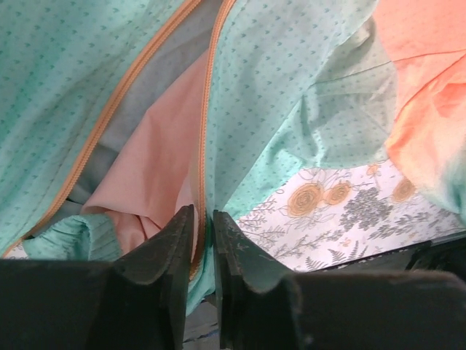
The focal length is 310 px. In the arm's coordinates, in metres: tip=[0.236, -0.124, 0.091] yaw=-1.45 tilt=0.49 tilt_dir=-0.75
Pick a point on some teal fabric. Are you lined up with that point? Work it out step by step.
Teal fabric: pixel (12, 65)
Spot straight below the gripper: (177, 174)
Offset right in the image ≈ -0.070 m
Offset up in the image ≈ 0.062 m
Image right, in the arm's axes = (cos(yaw), sin(yaw)) = (cos(-1.45), sin(-1.45)) = (0.121, -0.993)
Image up, in the arm's axes = (-sin(yaw), cos(yaw)) = (0.993, 0.121)
Move = offset right × image right + offset up × image up = -0.070 × (0.121, -0.993) + 0.062 × (0.993, 0.121) = (0.053, 0.077) m
New position = tip + move = (0.236, -0.124) + (0.053, 0.077) = (0.289, -0.047) m
Length of the move = √(0.053² + 0.077²) = 0.093 m
Lined up (within 0.02 m)? 0.093 ≥ 0.02, so no
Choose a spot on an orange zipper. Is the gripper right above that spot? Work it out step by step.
Orange zipper: pixel (139, 63)
Spot straight below the gripper: (177, 174)
Offset right in the image ≈ -0.009 m
Offset up in the image ≈ 0.057 m
Image right, in the arm's axes = (cos(yaw), sin(yaw)) = (cos(-1.45), sin(-1.45)) = (0.121, -0.993)
Image up, in the arm's axes = (-sin(yaw), cos(yaw)) = (0.993, 0.121)
Move = offset right × image right + offset up × image up = -0.009 × (0.121, -0.993) + 0.057 × (0.993, 0.121) = (0.056, 0.016) m
New position = tip + move = (0.236, -0.124) + (0.056, 0.016) = (0.292, -0.108) m
Length of the move = √(0.056² + 0.016²) = 0.058 m
Lined up (within 0.02 m)? 0.058 ≥ 0.02, so no
